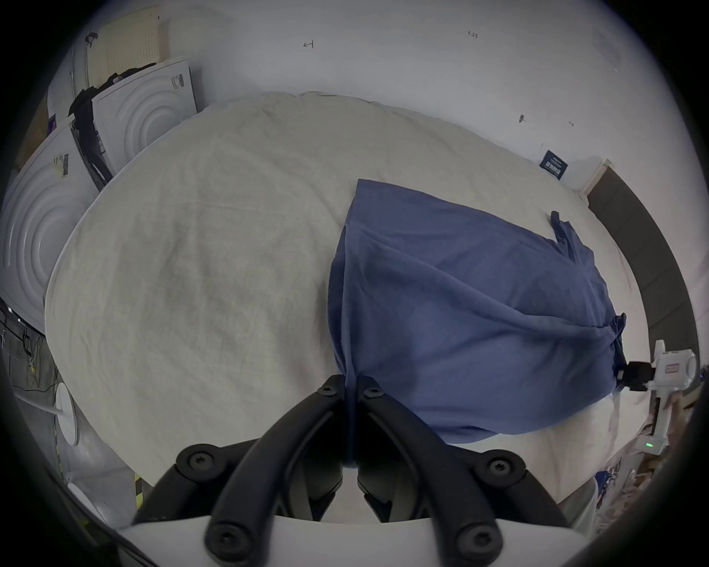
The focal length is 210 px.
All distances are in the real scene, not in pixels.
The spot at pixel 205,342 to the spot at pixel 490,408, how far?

0.266 m

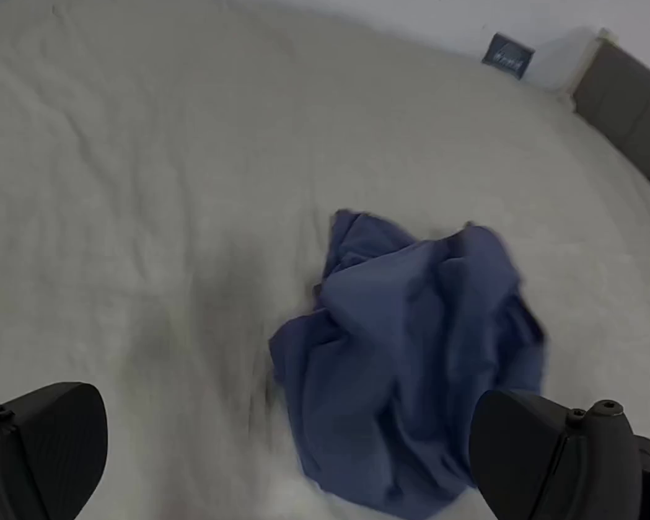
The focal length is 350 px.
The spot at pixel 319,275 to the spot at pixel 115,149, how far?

0.237 m

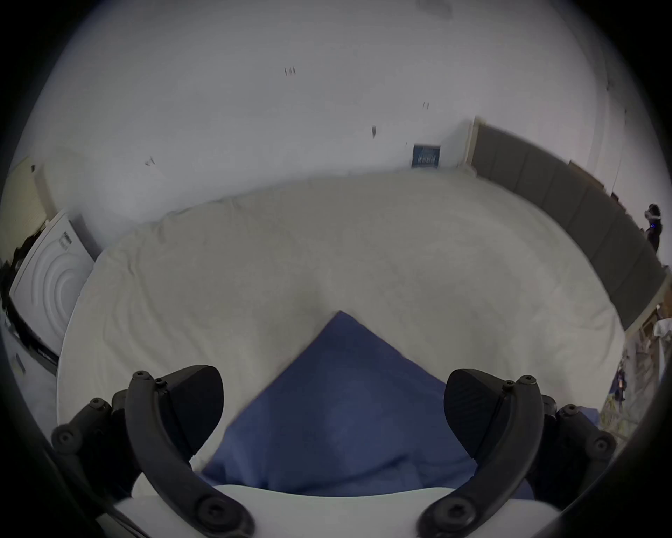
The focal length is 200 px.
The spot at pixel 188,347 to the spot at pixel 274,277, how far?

0.208 m

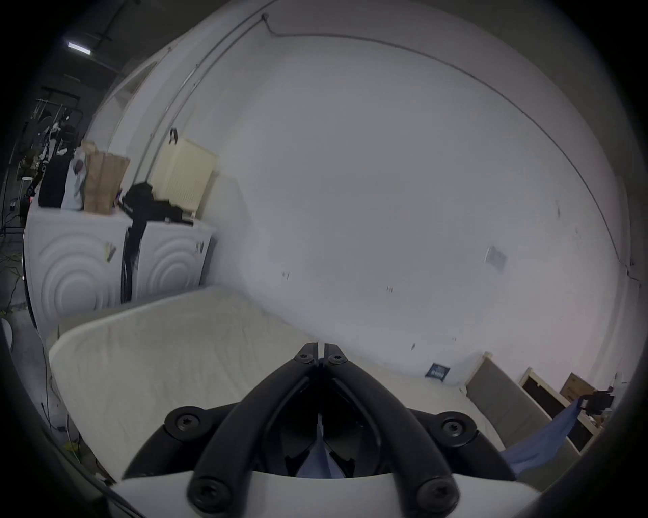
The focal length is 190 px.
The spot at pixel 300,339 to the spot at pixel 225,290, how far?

0.587 m

